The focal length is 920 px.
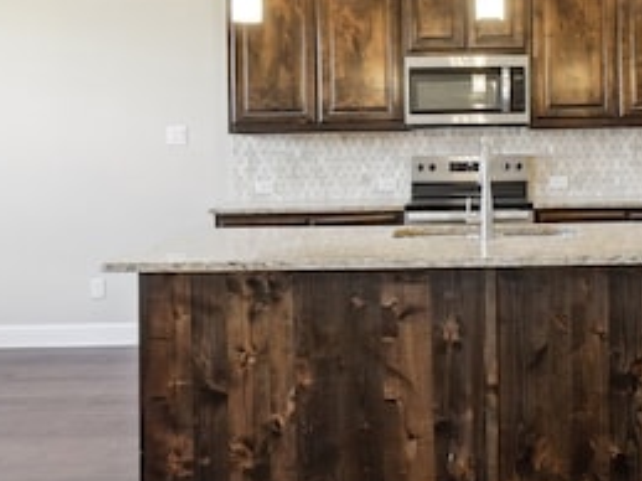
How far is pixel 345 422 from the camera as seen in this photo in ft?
10.3

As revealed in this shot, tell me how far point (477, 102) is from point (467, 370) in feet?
8.25

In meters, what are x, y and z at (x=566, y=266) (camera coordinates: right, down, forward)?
(0.79, 0.09, 2.92)

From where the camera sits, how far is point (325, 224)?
5.25m

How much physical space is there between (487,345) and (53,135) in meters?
3.75

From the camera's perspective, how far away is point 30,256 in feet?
19.8

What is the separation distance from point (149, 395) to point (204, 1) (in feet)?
10.5

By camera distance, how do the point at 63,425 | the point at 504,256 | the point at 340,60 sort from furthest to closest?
the point at 340,60
the point at 63,425
the point at 504,256

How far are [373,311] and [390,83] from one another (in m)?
2.46

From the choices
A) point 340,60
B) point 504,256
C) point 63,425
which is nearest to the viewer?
point 504,256

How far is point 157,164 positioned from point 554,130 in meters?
2.44

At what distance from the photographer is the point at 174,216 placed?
5.89 m

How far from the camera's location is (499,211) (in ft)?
17.0

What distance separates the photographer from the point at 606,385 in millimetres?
2995

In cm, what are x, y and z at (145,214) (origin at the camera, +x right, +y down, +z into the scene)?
(-105, -18, 591)

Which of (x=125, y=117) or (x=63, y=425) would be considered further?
(x=125, y=117)

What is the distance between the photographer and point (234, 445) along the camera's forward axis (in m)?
3.22

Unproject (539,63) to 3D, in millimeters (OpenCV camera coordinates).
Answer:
(1258, -1022, 5138)

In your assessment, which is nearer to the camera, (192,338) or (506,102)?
(192,338)

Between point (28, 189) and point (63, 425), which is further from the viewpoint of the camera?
point (28, 189)

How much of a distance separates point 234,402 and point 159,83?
311cm

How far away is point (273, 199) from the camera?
18.8ft

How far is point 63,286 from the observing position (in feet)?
19.8
